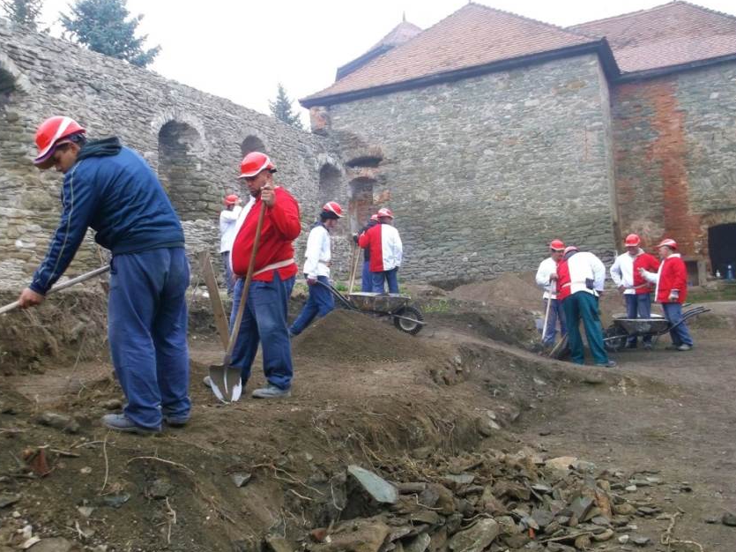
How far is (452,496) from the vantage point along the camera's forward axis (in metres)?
4.07

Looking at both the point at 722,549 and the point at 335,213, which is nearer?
the point at 722,549

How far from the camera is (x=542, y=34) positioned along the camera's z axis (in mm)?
18941

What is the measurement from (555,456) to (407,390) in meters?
1.32

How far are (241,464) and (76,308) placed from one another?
15.2 ft

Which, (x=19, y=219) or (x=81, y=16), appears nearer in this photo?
(x=19, y=219)

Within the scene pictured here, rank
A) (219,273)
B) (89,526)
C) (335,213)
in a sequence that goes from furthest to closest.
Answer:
(219,273) > (335,213) > (89,526)

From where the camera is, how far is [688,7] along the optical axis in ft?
73.2

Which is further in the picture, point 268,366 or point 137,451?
point 268,366

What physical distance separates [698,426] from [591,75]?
1347cm

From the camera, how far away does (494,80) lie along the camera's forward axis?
18.7 m

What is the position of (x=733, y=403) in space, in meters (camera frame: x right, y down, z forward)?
(3.81, 1.33, 7.13)

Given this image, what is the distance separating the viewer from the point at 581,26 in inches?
939

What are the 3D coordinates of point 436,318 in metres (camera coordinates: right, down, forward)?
(1.11, 0.69, 11.08)

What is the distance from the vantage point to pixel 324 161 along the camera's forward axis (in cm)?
1893

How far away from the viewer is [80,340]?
277 inches

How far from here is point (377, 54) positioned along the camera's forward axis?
29.3m

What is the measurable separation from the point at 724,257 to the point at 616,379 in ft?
55.4

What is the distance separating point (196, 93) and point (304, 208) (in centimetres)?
432

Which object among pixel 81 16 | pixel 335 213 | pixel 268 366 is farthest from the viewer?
pixel 81 16

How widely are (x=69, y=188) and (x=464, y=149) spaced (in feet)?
53.1

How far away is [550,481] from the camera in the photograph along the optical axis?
15.1ft

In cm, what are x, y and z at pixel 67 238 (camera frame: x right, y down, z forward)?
(-157, -20, 359)
